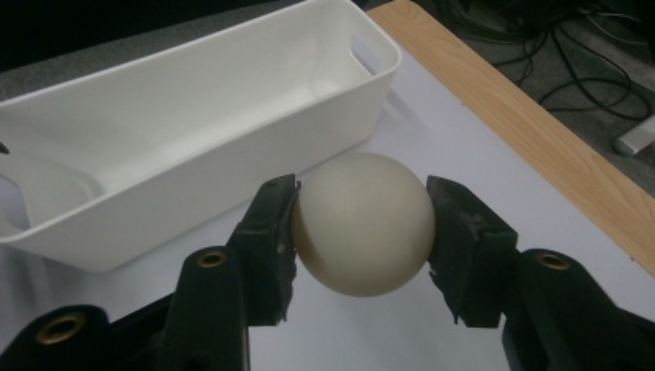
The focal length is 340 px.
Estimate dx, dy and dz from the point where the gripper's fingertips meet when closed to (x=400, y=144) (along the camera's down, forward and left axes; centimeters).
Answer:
(-4.6, 21.5, -6.3)

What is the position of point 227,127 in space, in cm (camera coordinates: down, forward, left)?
(-5.5, 32.1, 9.5)

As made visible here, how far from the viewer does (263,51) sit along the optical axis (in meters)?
0.284

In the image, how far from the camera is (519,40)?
1.391 metres

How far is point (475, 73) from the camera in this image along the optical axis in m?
0.411

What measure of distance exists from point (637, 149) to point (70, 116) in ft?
4.867

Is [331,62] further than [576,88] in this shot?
No

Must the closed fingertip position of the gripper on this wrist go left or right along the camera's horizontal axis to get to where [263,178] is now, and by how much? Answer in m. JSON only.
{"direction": "left", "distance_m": 0.059}

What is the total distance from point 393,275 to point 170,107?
0.831 feet

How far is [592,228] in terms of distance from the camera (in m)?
0.293

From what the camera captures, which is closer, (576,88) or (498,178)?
(498,178)

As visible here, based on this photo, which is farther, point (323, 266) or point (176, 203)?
point (176, 203)

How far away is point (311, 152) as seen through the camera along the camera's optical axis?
0.276m

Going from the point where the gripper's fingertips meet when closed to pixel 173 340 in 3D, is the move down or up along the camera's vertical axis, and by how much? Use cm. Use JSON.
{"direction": "down", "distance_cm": 1.6}

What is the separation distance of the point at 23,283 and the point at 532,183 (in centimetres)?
42.9

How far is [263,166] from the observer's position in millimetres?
251

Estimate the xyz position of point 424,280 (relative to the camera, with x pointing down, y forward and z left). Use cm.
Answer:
(7.6, 26.5, -7.7)

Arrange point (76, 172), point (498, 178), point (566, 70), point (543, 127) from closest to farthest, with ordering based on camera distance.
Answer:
point (76, 172)
point (498, 178)
point (543, 127)
point (566, 70)

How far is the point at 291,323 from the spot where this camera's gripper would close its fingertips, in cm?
16.6

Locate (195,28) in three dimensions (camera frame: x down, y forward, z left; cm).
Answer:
(-61.8, 132.0, 52.0)

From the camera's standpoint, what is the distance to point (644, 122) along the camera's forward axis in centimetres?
115.6

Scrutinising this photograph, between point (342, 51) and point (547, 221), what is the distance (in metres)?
0.239

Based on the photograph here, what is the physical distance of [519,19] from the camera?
4.489 feet

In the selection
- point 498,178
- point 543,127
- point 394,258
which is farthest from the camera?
point 543,127

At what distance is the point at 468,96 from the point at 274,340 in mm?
333

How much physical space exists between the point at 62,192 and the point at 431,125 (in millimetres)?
326

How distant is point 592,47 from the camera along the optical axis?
1.393 meters
